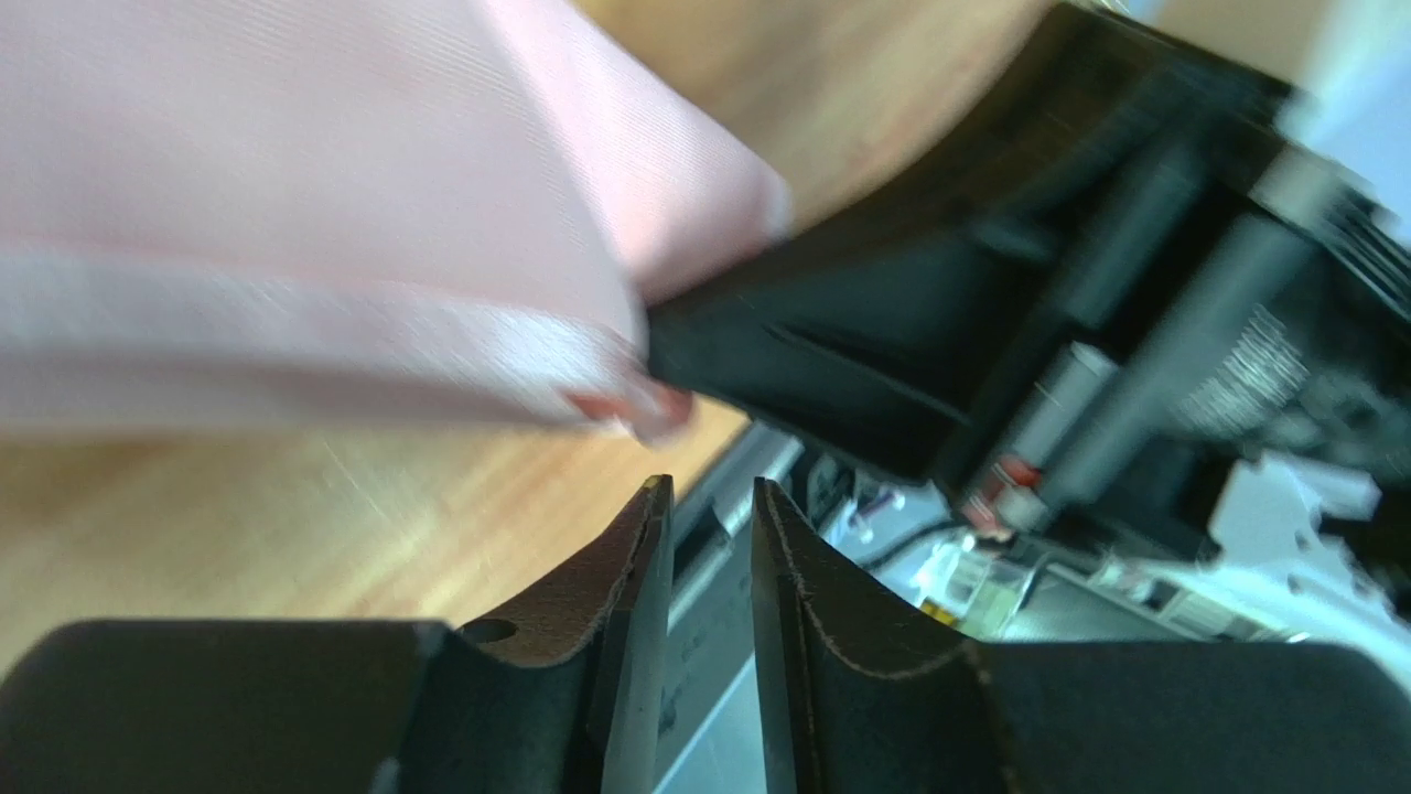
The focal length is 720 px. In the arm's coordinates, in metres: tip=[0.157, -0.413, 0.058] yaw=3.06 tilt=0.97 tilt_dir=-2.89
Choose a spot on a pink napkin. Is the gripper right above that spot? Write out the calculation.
Pink napkin: at (359, 202)
Spot straight below the gripper: (541, 410)
Gap right in the image ~ -0.033 m
Gap up in the image ~ 0.062 m
Image right, in the arm's axes = (cos(yaw), sin(yaw)) = (cos(3.06), sin(3.06)) = (-0.997, 0.082)
Image up, in the arm's axes = (-sin(yaw), cos(yaw)) = (-0.082, -0.997)
Move = gap right * image right + gap up * image up = -0.033 * (-0.997, 0.082) + 0.062 * (-0.082, -0.997) = (0.028, -0.065) m
New position = tip + move = (0.157, -0.413) + (0.028, -0.065) = (0.185, -0.478) m
Distance to move = sqrt(0.028**2 + (-0.065)**2) = 0.071 m
Lined up (within 0.02 m)? 0.071 >= 0.02, so no
